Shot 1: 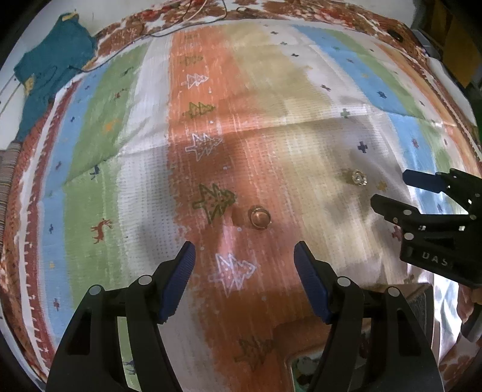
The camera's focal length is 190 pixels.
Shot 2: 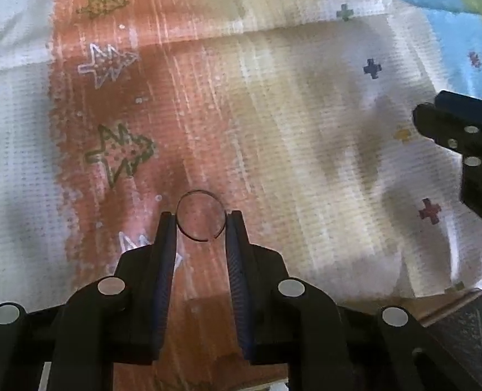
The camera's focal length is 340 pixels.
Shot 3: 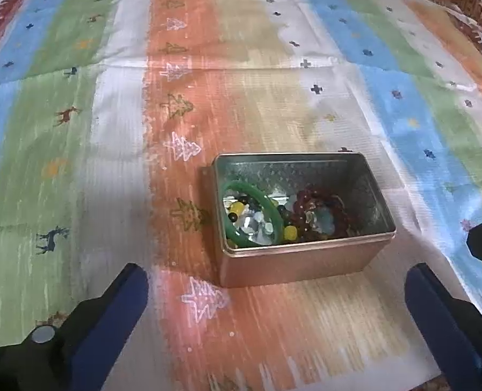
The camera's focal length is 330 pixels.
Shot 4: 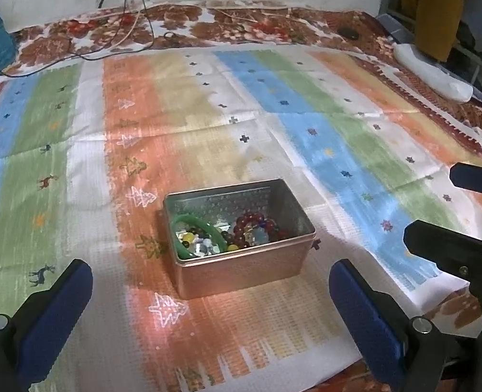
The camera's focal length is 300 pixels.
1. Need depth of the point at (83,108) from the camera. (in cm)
About 51.3 centimeters.
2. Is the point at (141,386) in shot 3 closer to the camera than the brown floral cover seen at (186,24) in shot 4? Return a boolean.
True
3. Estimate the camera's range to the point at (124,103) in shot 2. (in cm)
About 20.2 centimeters.
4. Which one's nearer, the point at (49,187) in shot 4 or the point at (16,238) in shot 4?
The point at (16,238) in shot 4.
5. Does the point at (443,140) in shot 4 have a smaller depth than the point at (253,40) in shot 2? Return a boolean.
False
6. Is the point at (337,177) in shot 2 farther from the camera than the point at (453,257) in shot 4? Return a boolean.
True
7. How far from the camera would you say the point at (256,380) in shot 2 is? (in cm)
About 12.1 centimeters.
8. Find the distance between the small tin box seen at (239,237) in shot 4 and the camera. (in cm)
About 34.5 centimeters.
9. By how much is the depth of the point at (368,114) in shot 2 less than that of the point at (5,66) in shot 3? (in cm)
15.8 centimeters.
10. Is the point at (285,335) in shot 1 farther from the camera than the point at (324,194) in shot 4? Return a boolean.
False
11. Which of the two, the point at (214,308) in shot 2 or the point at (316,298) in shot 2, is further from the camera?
The point at (214,308) in shot 2.
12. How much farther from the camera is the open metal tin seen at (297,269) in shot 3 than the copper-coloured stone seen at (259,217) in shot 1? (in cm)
8.9 centimeters.
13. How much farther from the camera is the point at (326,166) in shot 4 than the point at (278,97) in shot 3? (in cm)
6.3 centimeters.
